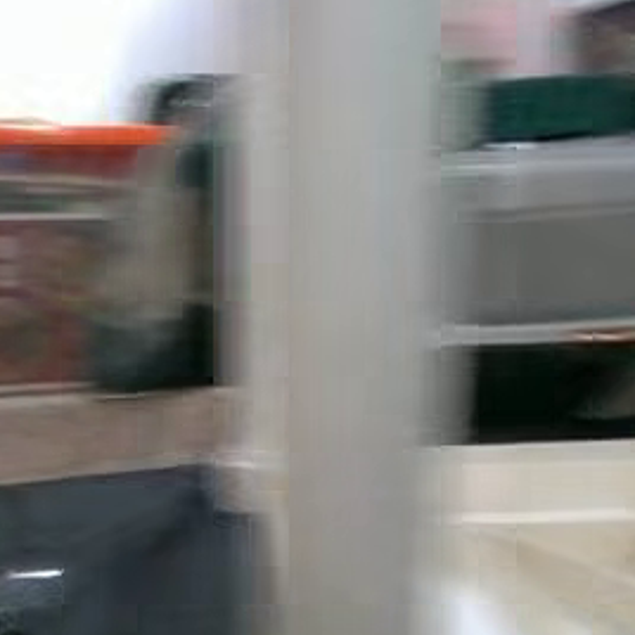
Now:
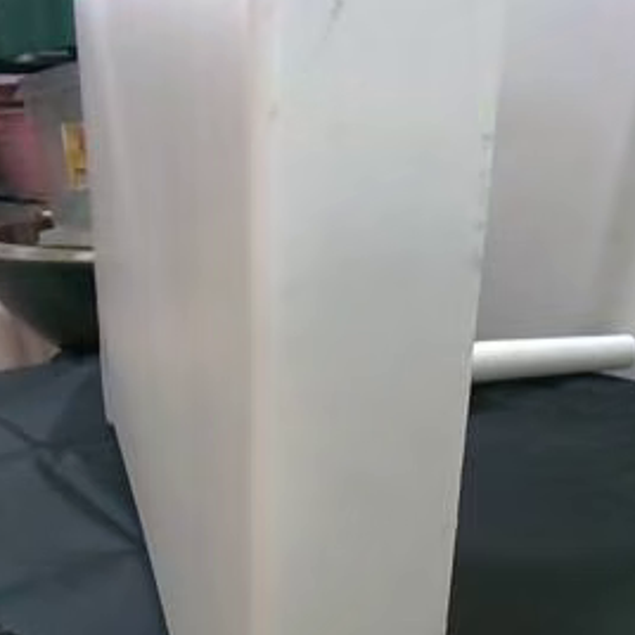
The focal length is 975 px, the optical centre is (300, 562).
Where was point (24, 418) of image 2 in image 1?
hidden
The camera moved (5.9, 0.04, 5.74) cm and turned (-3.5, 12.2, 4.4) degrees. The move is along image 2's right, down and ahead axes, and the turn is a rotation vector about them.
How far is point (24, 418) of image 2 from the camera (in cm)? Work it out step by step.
Same point in image 1: hidden, so can't triangulate
Depth ~ 62.2 cm
